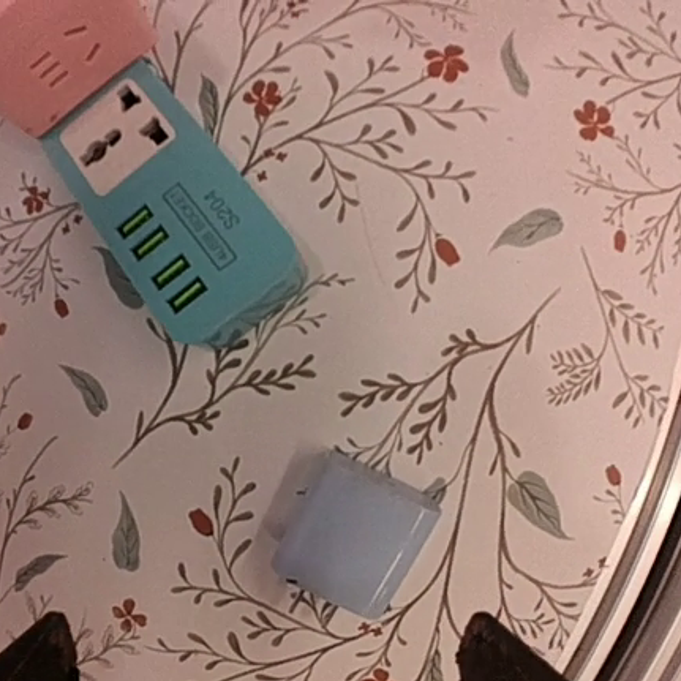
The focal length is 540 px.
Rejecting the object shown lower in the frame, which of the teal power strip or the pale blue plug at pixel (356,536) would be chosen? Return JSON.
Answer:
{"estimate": "the teal power strip"}
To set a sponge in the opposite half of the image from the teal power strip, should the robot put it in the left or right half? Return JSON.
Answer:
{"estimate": "right"}
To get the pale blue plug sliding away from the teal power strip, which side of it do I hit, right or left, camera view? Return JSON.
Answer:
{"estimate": "left"}
